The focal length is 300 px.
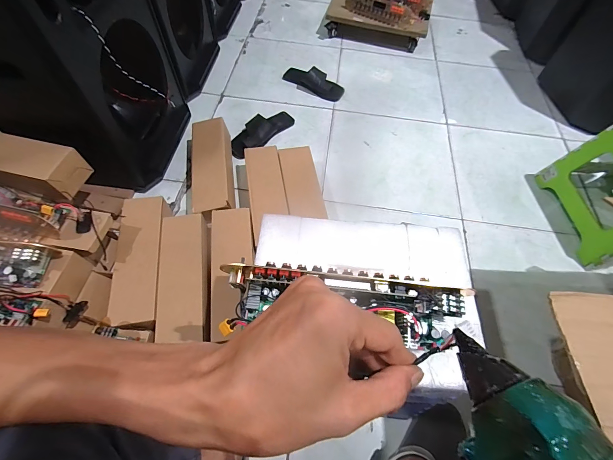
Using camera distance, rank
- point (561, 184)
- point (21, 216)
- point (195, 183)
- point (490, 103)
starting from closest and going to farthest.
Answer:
point (21, 216)
point (195, 183)
point (561, 184)
point (490, 103)

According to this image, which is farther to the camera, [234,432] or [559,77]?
[559,77]

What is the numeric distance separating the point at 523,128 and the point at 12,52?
1363 millimetres

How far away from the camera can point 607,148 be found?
72.1 cm

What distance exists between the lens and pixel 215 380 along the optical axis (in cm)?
14.4

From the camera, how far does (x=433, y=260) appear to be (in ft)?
1.343

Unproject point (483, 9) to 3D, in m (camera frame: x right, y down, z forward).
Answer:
(0.850, -1.058, 1.432)

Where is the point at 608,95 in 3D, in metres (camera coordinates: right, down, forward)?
(0.923, -0.411, 0.912)

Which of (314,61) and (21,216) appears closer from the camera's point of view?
(21,216)

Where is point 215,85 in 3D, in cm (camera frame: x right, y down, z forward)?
(-32.1, -51.0, 105.2)

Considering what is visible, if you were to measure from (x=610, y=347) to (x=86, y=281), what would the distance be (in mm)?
845

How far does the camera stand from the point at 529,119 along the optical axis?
1034 mm

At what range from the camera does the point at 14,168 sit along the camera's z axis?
0.594m

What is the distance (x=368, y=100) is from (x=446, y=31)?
0.635m

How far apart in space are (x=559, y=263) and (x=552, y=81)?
0.748 metres

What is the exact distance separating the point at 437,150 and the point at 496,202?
0.780 ft

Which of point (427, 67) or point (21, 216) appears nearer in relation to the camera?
point (21, 216)

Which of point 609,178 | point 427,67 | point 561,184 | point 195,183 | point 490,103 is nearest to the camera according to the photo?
point 195,183

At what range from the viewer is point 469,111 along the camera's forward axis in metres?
1.052

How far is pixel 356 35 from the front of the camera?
1240mm

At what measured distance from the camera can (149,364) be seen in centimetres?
16.4

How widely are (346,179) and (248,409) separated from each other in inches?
31.26

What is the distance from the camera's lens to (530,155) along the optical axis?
951 millimetres
